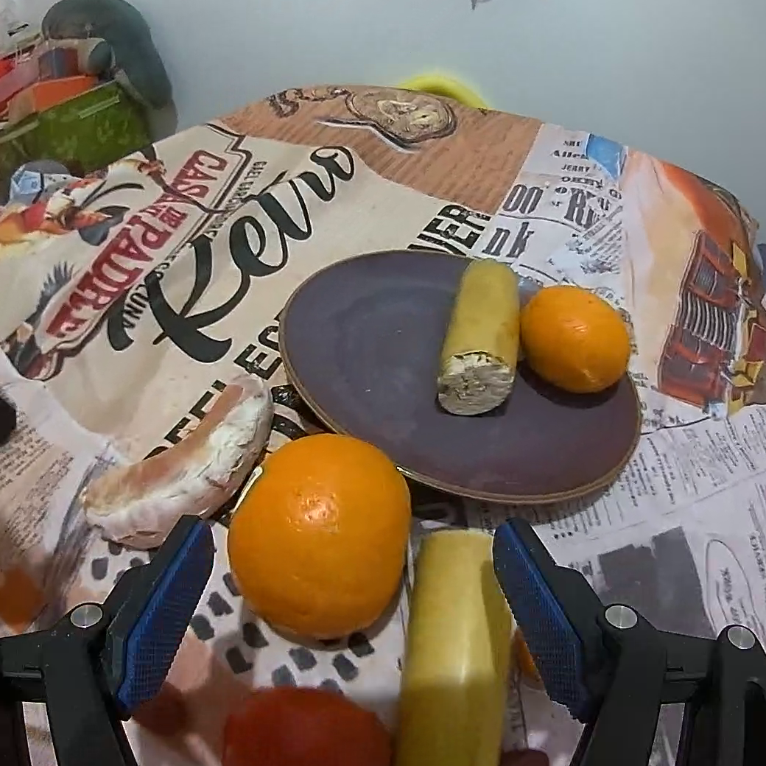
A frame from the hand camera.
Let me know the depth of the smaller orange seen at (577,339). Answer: Roughly 20.2 cm from the viewpoint.
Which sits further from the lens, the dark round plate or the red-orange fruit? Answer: It would be the dark round plate.
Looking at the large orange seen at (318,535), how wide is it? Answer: About 5.3 cm across.
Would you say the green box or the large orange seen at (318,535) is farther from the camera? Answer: I'd go with the green box.
